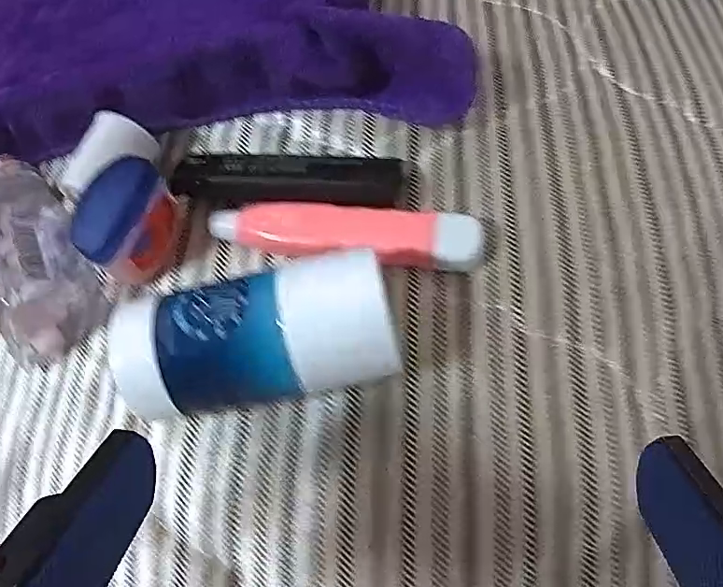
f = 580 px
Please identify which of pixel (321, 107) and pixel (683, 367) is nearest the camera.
pixel (683, 367)
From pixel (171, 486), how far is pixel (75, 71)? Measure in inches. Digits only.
6.0
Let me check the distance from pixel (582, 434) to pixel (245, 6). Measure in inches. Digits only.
8.9
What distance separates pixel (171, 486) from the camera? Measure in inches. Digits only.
6.2
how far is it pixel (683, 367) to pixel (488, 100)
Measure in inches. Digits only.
4.6
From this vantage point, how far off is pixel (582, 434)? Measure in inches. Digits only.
5.8
